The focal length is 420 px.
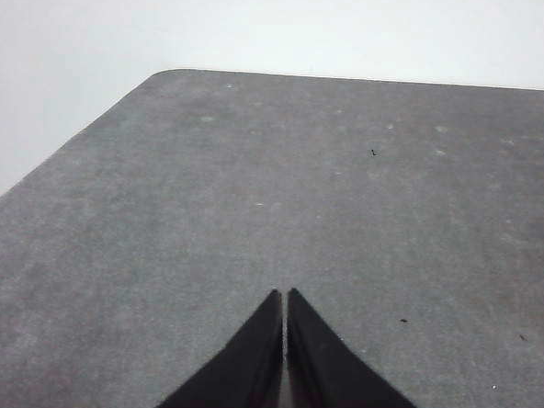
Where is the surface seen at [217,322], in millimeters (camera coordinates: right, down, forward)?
(-34, 74, 263)

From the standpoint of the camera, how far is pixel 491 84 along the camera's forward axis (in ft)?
2.215

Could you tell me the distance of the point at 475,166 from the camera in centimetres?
44.2

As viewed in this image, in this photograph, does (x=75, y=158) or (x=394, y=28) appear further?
(x=394, y=28)

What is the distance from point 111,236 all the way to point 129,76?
1.553ft

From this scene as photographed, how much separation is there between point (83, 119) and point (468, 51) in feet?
2.186

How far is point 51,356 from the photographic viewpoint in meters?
0.241

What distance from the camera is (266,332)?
0.096 m

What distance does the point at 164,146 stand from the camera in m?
0.466

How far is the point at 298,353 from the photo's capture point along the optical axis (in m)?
0.096

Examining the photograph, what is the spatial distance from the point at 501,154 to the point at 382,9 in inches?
12.04

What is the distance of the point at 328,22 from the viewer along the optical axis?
649 mm

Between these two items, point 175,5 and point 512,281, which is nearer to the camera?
point 512,281

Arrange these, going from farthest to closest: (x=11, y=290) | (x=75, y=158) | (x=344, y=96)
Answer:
1. (x=344, y=96)
2. (x=75, y=158)
3. (x=11, y=290)

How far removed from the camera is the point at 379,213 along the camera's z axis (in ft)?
1.198

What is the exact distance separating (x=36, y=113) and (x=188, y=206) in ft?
1.822

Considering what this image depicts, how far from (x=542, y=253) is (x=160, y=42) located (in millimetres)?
616

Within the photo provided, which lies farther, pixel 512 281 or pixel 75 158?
pixel 75 158

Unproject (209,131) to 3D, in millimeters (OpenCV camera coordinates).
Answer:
(-75, -87, 503)

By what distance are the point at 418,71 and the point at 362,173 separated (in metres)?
0.343

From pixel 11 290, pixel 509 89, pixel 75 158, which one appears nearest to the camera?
pixel 11 290

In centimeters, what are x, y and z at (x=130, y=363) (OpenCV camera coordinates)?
(-7.9, 8.9, 23.8)

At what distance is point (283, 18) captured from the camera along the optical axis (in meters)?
0.653
